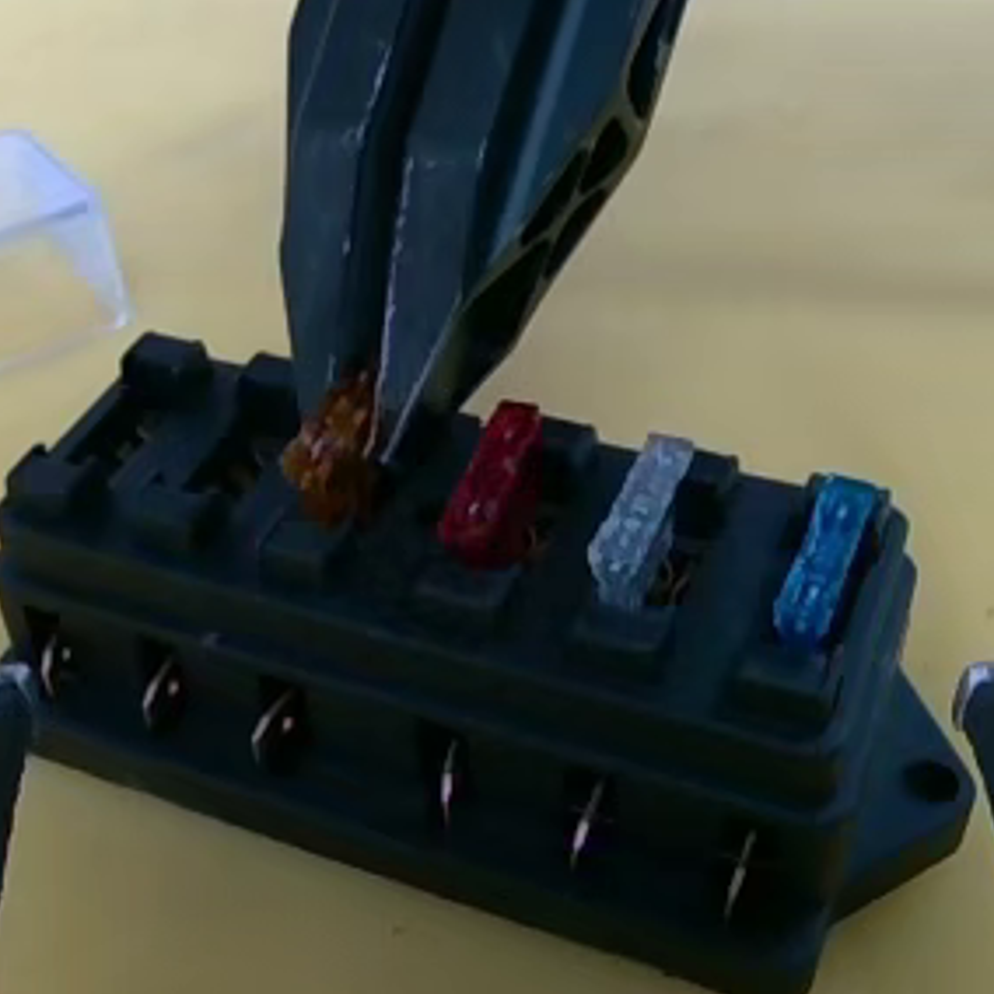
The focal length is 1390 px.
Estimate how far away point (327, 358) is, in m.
0.148
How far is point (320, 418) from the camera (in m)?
0.149
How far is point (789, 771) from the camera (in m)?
0.131
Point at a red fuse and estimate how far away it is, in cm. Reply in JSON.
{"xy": [495, 498], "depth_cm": 14.4}
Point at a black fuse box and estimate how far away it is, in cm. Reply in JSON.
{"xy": [673, 789], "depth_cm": 13.6}
